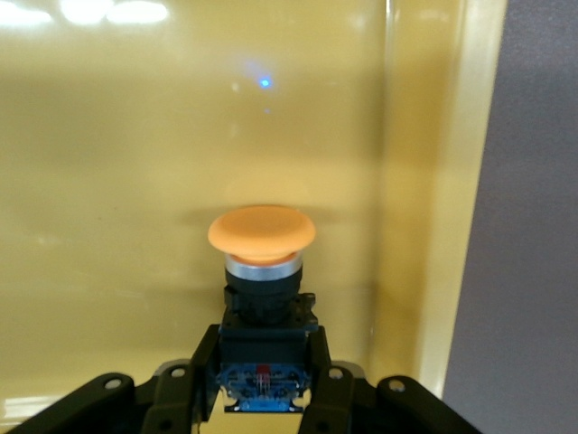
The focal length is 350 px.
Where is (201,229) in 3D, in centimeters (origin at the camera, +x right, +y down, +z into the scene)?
(-3.8, 0.5, 14.9)

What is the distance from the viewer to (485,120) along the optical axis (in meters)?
0.111

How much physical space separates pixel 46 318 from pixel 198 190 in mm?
101

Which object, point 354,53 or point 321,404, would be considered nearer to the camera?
point 321,404

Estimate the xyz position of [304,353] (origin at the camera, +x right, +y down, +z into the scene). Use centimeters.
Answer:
(0.5, 5.3, 13.6)

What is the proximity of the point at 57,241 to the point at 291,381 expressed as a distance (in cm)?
11.5

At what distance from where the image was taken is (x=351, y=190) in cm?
14.5

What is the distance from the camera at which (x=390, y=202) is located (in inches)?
5.68

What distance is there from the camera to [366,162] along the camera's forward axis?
14.1 centimetres

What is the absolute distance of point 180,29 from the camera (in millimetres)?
119

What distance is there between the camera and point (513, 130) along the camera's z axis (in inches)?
5.36

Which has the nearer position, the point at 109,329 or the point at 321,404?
the point at 321,404

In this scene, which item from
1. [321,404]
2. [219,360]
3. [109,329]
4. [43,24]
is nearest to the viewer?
[321,404]

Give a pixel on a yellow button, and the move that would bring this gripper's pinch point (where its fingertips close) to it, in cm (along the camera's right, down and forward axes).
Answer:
(262,238), offset (0.1, -5.3, -4.0)

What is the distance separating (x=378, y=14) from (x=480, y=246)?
10.6 centimetres

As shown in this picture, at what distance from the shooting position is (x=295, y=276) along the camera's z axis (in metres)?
0.134

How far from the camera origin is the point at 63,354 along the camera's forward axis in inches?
6.83

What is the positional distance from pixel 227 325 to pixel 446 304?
0.288ft
